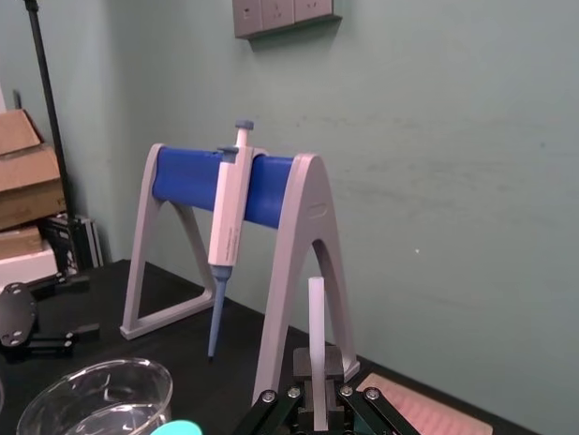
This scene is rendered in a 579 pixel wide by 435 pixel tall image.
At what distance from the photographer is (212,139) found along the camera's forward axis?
3.269 feet

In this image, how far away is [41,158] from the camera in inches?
61.69

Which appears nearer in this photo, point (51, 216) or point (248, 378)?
point (248, 378)

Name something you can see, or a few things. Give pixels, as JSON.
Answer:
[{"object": "rod", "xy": [317, 314]}]

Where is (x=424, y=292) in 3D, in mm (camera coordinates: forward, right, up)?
(694, 257, -144)

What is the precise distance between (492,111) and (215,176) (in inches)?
17.15

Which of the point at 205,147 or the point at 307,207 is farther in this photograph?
the point at 205,147

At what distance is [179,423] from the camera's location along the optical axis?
22.5 centimetres

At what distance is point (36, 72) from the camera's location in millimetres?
1738

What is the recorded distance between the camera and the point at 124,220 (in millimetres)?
1450

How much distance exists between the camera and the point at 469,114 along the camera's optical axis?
58.4 centimetres

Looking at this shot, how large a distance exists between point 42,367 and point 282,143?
59.8 cm

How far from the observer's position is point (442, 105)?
60.7cm

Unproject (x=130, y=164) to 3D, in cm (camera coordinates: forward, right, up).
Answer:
(131.8, -56.4, 18.8)

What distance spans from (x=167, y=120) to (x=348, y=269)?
2.338 ft

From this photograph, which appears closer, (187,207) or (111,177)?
(187,207)

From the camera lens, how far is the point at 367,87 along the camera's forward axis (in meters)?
0.684

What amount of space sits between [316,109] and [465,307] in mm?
477
